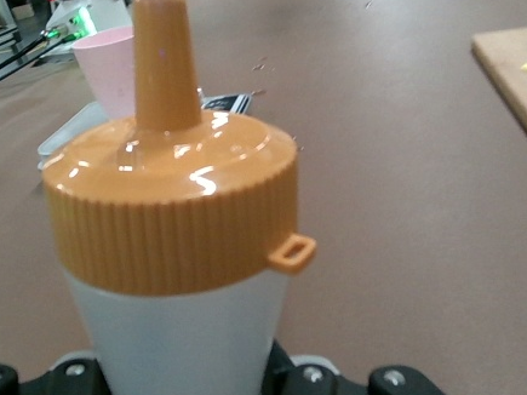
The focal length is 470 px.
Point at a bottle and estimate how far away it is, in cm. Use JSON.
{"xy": [171, 198], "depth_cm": 7.7}
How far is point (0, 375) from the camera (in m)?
0.112
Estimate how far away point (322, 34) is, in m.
0.755
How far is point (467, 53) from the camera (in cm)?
55.2
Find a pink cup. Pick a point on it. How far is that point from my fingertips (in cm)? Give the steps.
Where the fingertips would meet: pixel (201, 333), depth ≈ 16.4 cm
Pink cup: pixel (103, 52), depth ≈ 42.0 cm
Ahead = object depth − fingertip depth = 42.0 − 16.4 = 25.6 cm
Right of the fingertips ≈ -10.4 cm
Down from the fingertips ≈ -15.9 cm
Distance = √(ahead² + right² + down²) = √(25.6² + (-10.4)² + (-15.9)²) = 31.9 cm
